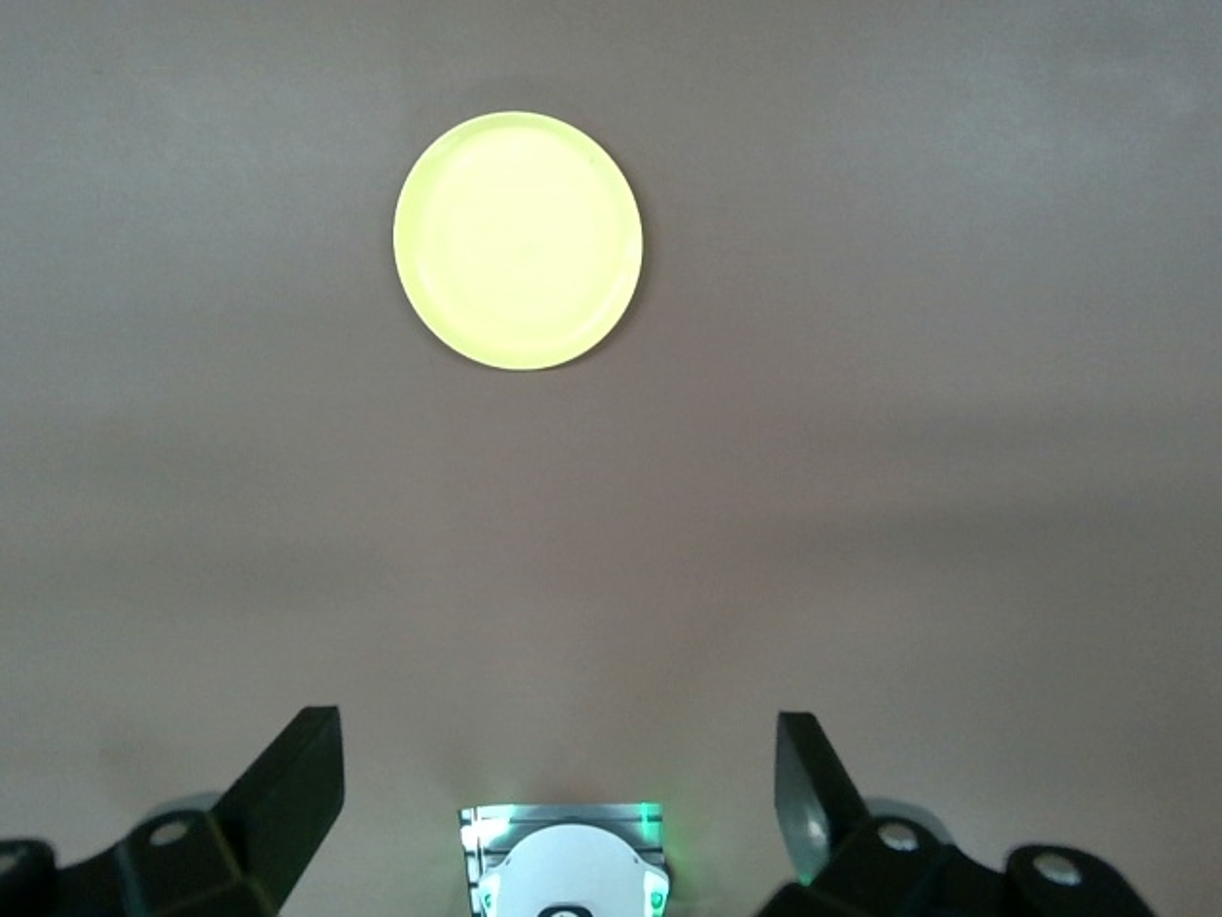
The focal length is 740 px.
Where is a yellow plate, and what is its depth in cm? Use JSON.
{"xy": [520, 247], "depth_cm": 56.2}
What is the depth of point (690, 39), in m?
0.522
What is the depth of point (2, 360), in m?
0.593
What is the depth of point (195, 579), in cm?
64.7
